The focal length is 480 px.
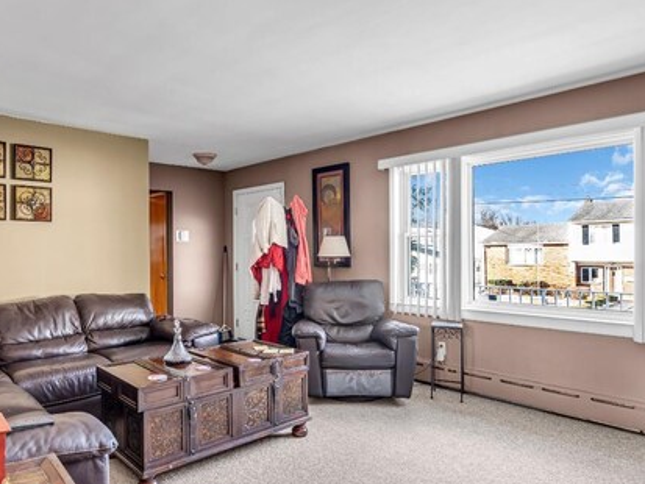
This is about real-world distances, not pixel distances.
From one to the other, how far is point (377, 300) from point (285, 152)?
2.17 meters

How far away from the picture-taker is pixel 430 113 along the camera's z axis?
427 cm

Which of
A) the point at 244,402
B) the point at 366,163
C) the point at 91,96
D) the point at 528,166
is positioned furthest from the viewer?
the point at 366,163

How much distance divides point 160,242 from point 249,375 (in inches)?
158

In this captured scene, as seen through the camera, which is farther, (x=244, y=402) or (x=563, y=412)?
(x=563, y=412)

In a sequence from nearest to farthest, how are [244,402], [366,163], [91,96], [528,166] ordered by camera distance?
1. [244,402]
2. [91,96]
3. [528,166]
4. [366,163]

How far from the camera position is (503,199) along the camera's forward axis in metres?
4.28

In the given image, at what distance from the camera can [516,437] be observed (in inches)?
131

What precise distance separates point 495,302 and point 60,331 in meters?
3.64

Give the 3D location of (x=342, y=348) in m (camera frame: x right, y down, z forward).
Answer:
(0.15, 0.88, 3.98)

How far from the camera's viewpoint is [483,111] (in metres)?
4.20

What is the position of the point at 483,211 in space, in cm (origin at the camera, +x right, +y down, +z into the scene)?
(138, -27, 440)

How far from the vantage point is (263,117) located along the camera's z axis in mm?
4167

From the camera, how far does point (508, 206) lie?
4.25 metres

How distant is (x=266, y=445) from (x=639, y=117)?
322 centimetres

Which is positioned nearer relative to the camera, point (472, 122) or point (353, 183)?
point (472, 122)

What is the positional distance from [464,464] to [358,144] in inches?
128

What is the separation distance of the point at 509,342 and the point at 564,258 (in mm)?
782

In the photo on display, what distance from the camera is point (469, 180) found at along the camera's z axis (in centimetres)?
442

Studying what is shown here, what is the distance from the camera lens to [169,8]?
2215mm

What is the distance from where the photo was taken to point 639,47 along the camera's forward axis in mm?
3040

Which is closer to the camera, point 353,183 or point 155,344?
point 155,344

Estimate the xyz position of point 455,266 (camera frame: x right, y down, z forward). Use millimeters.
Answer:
(1133, 211, 4359)
